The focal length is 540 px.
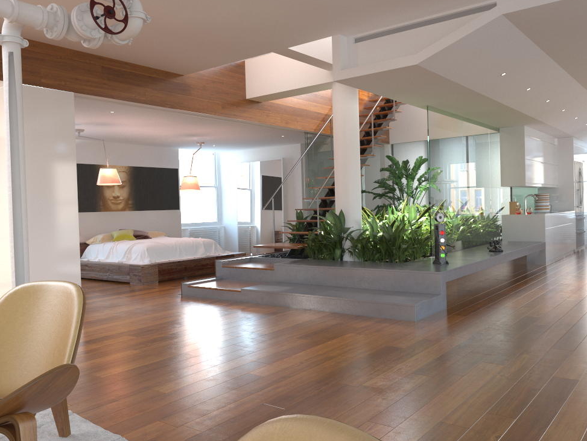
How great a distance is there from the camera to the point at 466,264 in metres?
5.79

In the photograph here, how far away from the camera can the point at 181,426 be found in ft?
8.46

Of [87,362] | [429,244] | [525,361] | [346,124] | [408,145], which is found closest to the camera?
[525,361]

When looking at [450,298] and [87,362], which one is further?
[450,298]

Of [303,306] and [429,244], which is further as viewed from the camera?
[429,244]

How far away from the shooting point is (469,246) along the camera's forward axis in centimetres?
782

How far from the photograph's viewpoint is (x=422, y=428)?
2.47 m

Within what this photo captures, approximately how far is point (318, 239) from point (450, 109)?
2.47 metres

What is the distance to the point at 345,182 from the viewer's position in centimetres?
656

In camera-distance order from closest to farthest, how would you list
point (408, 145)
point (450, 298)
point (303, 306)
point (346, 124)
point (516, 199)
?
point (303, 306), point (450, 298), point (346, 124), point (516, 199), point (408, 145)

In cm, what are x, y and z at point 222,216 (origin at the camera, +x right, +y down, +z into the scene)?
(-165, -9, 1236)

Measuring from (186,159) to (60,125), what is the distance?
6.37 metres

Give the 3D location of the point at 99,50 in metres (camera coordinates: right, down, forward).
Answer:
(-1.99, -1.74, 5.45)

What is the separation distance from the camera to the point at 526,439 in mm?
2332

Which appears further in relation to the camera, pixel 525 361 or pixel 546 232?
pixel 546 232

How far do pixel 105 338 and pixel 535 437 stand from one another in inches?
132

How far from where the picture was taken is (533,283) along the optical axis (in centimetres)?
676

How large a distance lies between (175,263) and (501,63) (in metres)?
5.22

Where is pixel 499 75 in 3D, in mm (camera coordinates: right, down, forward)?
(2186, -1537, 5680)

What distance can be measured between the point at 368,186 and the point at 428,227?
9.49 feet

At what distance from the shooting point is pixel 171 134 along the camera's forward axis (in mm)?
9057

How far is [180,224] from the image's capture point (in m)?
11.1

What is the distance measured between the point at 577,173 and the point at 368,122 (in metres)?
4.64
